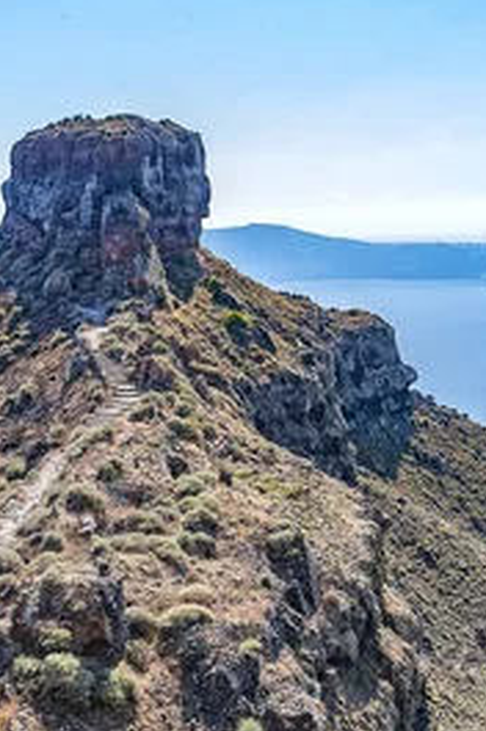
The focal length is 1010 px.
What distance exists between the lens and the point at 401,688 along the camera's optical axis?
41404mm

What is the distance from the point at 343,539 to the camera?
46.9 meters

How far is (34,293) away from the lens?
72570mm

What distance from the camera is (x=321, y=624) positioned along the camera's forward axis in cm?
3861

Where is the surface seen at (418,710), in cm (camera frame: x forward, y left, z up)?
(4351, -758, -1498)

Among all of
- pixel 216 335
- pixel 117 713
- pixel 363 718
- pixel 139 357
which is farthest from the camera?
pixel 216 335

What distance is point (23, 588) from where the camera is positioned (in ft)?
111

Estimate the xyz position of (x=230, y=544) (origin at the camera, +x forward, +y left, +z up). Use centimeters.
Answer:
(3931, 50, -706)

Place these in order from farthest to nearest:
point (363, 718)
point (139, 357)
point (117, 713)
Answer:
point (139, 357) > point (363, 718) > point (117, 713)

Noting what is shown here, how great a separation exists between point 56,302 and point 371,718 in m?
41.5

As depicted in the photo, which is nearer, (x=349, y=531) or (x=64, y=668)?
(x=64, y=668)

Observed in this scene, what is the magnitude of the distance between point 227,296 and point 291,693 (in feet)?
161

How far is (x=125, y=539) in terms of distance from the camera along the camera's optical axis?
3817 cm

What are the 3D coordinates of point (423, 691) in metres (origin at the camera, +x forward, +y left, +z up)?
(46.41, -8.33, -15.08)

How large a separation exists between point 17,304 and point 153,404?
24281mm

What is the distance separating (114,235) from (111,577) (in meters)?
43.0

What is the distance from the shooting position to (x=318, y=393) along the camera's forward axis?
244 ft

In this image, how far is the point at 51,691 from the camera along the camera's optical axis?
94.2ft

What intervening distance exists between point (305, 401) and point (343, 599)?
31.3 meters

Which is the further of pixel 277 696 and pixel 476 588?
pixel 476 588

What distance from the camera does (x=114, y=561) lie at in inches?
1434

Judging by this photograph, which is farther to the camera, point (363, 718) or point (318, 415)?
point (318, 415)

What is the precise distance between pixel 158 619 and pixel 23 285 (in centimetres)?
4585
